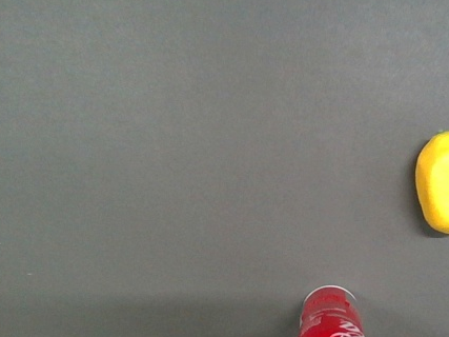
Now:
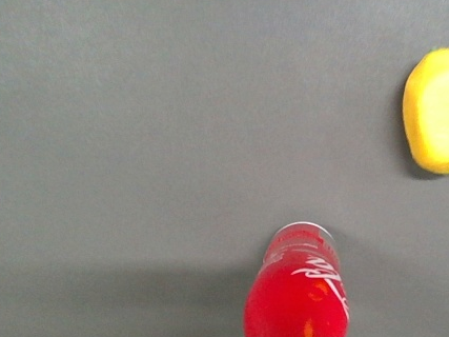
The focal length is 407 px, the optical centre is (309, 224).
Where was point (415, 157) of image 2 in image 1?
[428, 220]
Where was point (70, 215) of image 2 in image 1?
[127, 270]
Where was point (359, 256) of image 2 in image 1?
[378, 305]
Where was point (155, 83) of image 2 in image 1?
[204, 159]
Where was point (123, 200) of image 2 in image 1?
[173, 257]
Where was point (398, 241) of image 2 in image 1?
[413, 292]
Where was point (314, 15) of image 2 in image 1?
[339, 102]
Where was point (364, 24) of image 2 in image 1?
[381, 109]
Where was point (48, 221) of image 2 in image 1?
[108, 275]
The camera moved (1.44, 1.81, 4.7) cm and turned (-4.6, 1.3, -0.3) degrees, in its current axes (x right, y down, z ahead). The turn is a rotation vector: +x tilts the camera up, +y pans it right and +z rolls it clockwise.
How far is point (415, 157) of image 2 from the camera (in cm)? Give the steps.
In image 1: (428, 220)
Lens distortion: small
Without the rotation = (428, 220) rotated by (4.6, -1.3, 0.3) degrees = (419, 188)
Shift in y = 188 - 157 = 31 px
Pixels from centre = 188 - 224 = -36 px
Depth = (focal length * move down - pixels from centre * move ahead) / shift = (407 * 1.81 - (-36) * 4.7) / 31 = (736.67 - (-169.2)) / 31 = 905.87 / 31 = 29.2 cm
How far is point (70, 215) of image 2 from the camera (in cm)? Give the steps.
In image 1: (127, 270)
Lens distortion: small
Without the rotation = (127, 270) rotated by (4.6, -1.3, 0.3) degrees = (117, 236)
Shift in x = 117 - 70 = 47 px
Pixels from centre = 117 - 309 = -192 px
Depth = (focal length * move right - pixels from centre * move ahead) / shift = (407 * 1.44 - (-192) * 4.7) / 47 = (586.08 - (-902.4)) / 47 = 1488.48 / 47 = 31.7 cm
